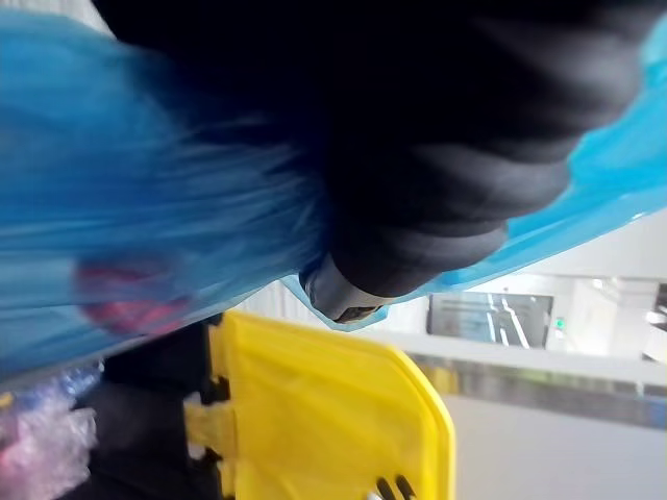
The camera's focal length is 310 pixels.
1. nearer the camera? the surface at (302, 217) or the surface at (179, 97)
the surface at (179, 97)
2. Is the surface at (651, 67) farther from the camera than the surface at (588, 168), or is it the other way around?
the surface at (588, 168)
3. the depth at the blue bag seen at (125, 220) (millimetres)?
approx. 87 mm
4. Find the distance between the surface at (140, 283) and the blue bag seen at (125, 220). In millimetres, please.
approx. 18 mm
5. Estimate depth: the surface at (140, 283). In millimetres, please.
approx. 88 mm
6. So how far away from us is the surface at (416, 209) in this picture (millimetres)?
approx. 68 mm
